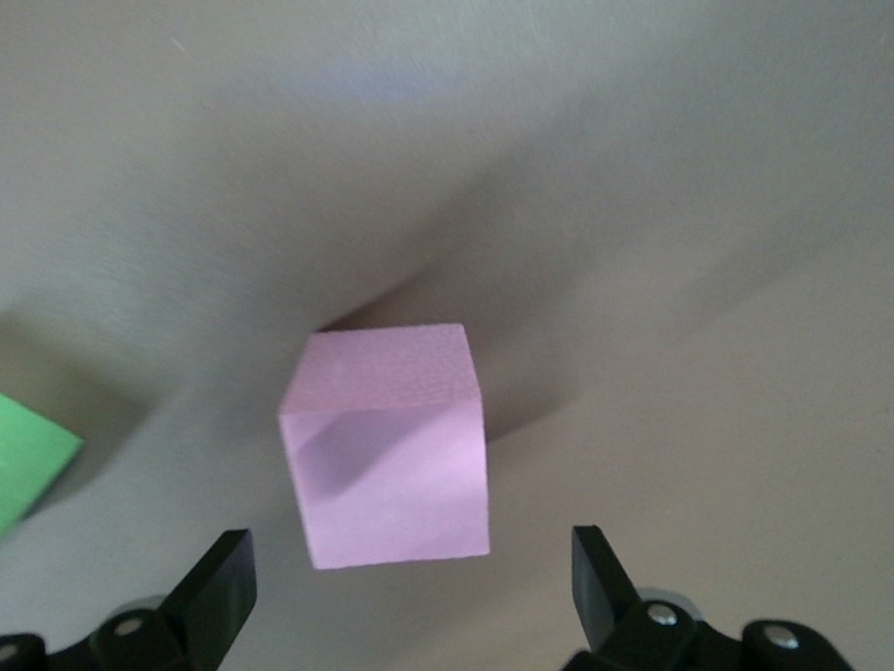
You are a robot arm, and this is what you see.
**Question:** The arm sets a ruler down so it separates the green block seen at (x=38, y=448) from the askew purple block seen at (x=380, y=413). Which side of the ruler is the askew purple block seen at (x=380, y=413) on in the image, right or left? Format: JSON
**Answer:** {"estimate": "right"}

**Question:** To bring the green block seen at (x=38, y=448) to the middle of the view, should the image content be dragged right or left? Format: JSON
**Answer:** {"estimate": "right"}

